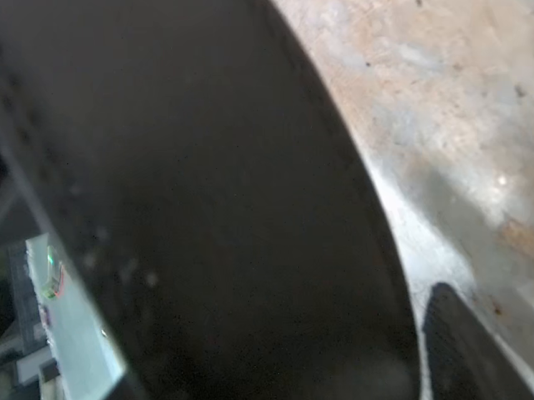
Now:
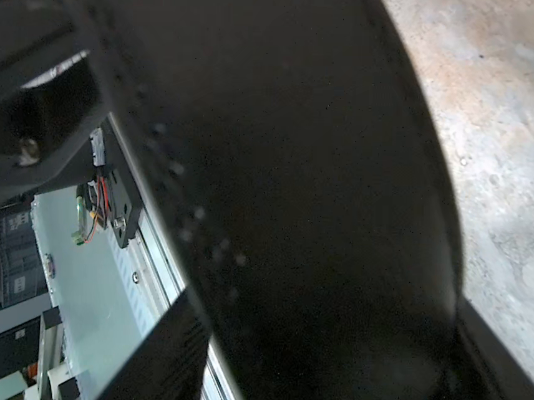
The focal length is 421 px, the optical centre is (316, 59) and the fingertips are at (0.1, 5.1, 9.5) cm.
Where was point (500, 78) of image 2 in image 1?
[389, 89]
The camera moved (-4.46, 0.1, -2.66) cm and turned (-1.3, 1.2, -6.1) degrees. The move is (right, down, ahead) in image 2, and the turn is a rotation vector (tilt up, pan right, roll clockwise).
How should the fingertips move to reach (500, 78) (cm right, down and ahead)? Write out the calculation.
Same point in image 1: (389, 89)
Lens distortion: small
Without the rotation = (389, 89) rotated by (1.3, -1.2, 6.1) degrees = (377, 86)
Parallax in x = 377 − 500 = -123 px
Pixels from centre = 377 − 316 = 61 px
Depth = (focal length × move right − pixels from centre × move ahead) ÷ parallax = (421 × (-4.46) − 61 × (-2.66)) ÷ (-123) = (-1877.66 − (-162.26)) ÷ (-123) = -1715.4 ÷ (-123) = 13.9 cm
Right of the camera = (x − centre x) × depth ÷ focal length = (500 − 316) × 13.9 ÷ 421 = 6.1 cm
Down from the camera = (y − centre y) × depth ÷ focal length = (78 − 59) × 13.9 ÷ 421 = 0.6 cm
From the fingertips = (right, down, depth) − fingertips = (6.1, 0.6, 13.9) − (0.1, 5.1, 9.5) = (6.0, -4.5, 4.4) cm
Between the fingers? no
